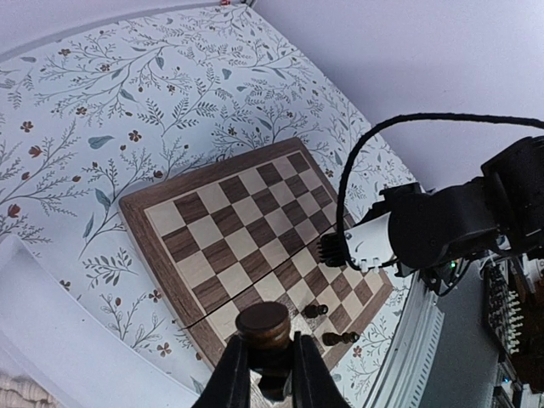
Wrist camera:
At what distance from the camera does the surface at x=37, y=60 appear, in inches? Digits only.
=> 11.3
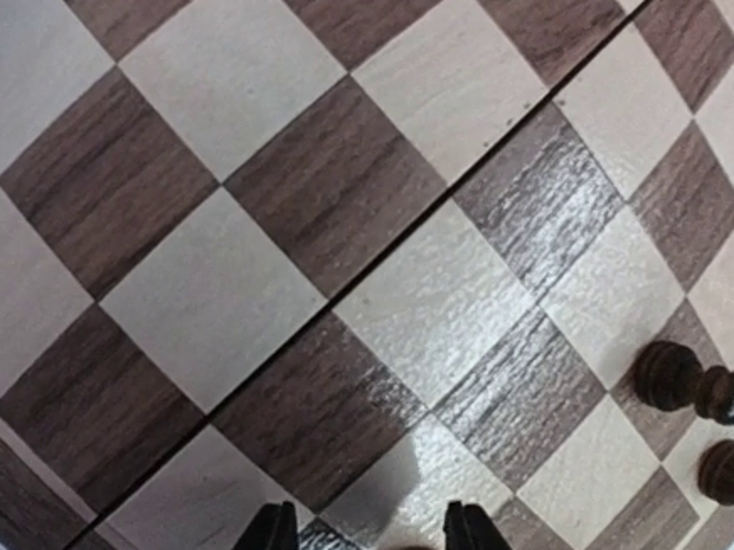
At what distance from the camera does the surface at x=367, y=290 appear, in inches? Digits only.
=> 4.1
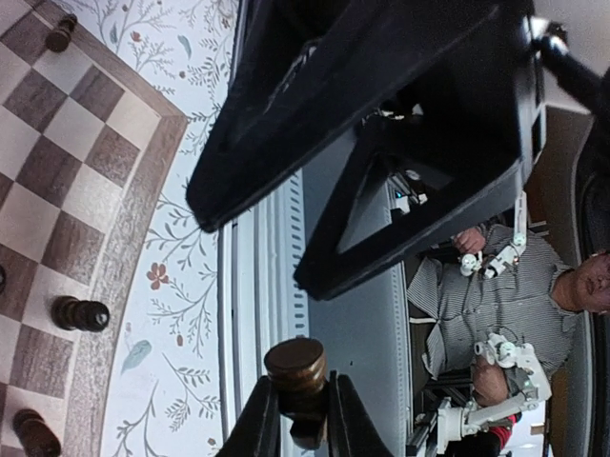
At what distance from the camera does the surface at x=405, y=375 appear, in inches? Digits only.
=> 24.6
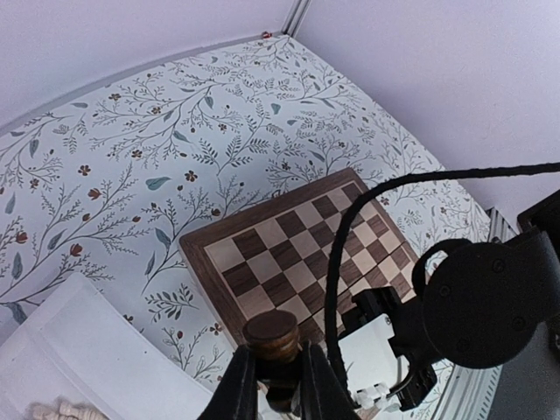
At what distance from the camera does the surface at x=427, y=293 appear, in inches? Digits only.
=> 4.9
